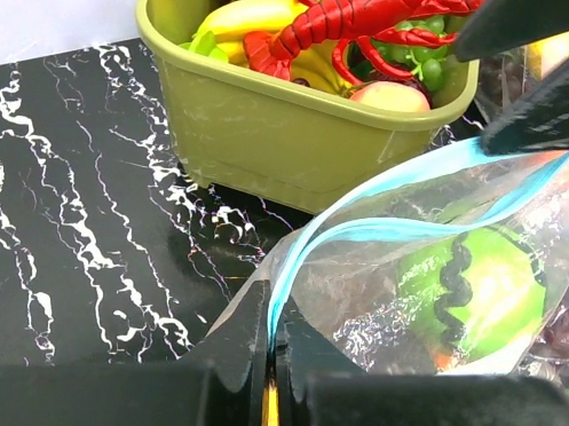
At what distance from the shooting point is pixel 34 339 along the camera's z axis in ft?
1.15

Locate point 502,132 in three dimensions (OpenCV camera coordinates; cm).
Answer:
(8.1, -3.0, 16.7)

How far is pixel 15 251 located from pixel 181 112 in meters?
0.20

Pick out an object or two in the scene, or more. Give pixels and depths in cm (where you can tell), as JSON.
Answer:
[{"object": "red lobster", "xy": [370, 14], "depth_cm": 40.2}, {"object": "green ball", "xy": [473, 294]}]

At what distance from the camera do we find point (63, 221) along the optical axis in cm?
42.1

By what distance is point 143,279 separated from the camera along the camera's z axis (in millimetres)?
395

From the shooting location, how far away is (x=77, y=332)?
358mm

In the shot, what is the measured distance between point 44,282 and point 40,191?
0.343 feet

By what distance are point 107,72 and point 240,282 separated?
334 mm

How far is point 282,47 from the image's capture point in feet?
1.38

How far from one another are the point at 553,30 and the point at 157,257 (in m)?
0.34

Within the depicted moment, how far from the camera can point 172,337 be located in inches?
14.43

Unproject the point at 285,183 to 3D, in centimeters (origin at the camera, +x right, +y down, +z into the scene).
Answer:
(0.1, -2.6, 40.8)

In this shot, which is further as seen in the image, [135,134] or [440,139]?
[440,139]

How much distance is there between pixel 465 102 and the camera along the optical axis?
1.096ft

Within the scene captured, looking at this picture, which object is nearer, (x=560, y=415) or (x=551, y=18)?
(x=560, y=415)

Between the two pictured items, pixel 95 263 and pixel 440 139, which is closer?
pixel 95 263

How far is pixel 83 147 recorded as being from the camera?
481mm
